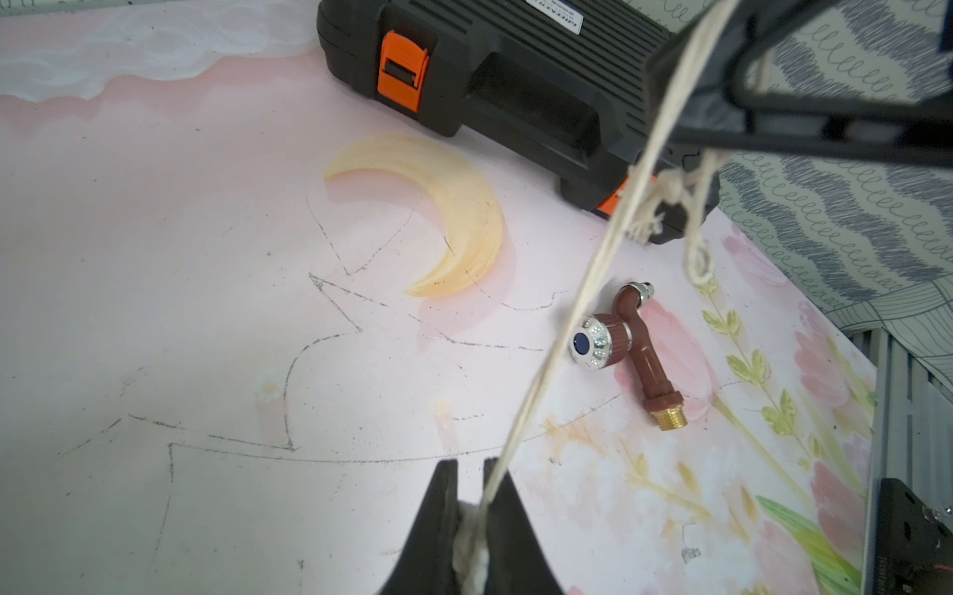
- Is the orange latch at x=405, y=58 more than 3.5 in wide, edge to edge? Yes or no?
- no
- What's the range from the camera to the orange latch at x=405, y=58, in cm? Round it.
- Depth: 26 cm.
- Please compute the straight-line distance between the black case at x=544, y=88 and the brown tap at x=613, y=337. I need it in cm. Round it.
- Around 21 cm, point to point.
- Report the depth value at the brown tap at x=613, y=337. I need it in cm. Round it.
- It's 24 cm away.
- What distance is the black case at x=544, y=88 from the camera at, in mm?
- The camera is 292 mm from the black case at x=544, y=88.
